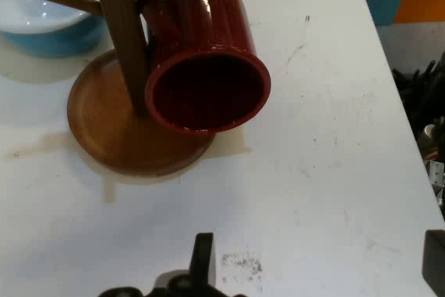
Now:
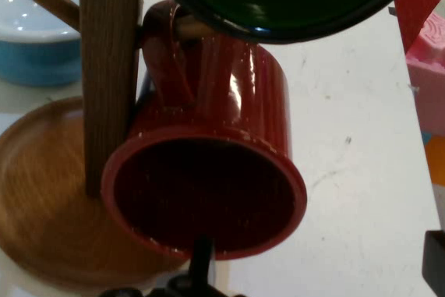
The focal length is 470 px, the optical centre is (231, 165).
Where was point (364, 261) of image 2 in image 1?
[333, 102]
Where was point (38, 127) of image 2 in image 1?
[88, 82]
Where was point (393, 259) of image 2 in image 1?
[354, 94]
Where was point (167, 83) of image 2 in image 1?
[163, 29]
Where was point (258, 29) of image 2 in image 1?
out of view
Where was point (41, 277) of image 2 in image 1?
[129, 172]
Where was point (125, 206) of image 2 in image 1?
[164, 113]
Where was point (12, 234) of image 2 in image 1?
[102, 153]
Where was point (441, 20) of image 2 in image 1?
out of view
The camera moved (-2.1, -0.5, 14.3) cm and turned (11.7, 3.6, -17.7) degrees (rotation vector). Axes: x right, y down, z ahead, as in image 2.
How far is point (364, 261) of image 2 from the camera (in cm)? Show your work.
Same point in image 1: (333, 102)
Lens distortion: small
With the camera's turn undone = (333, 102) rotated by (-11.7, -3.6, 17.7) degrees = (302, 226)
Shift in x = 302 - 364 = -62 px
Pixels from centre = 302 - 231 = 71 px
Depth = (focal length · move right - pixels from centre · move ahead) / shift = (470 · (-2.1) - 71 · 14.3) / (-62) = (-987 - 1015.3) / (-62) = -2002.3 / (-62) = 32.3 cm
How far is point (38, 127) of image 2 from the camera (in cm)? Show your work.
Same point in image 1: (88, 82)
Lens distortion: small
With the camera's turn undone = (88, 82) rotated by (-11.7, -3.6, 17.7) degrees = (77, 133)
Shift in x = 77 - 38 = 39 px
Pixels from centre = 77 - 231 = -154 px
Depth = (focal length · move right - pixels from centre · move ahead) / shift = (470 · (-2.1) - (-154) · 14.3) / 39 = (-987 - (-2202.2)) / 39 = 1215.2 / 39 = 31.2 cm
